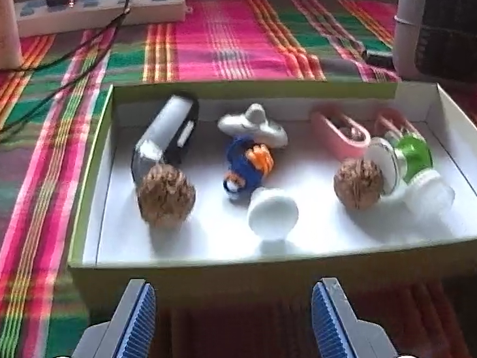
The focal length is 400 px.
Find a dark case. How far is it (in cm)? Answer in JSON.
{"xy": [168, 138], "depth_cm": 22.2}
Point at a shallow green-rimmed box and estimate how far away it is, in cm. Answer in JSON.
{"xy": [273, 262], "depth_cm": 15.4}
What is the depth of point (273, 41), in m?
0.399
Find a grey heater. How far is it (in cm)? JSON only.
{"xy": [452, 17], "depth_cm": 28.9}
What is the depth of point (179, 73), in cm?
33.3
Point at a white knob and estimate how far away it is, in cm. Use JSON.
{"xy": [273, 210], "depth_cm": 19.1}
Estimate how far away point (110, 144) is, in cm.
23.9
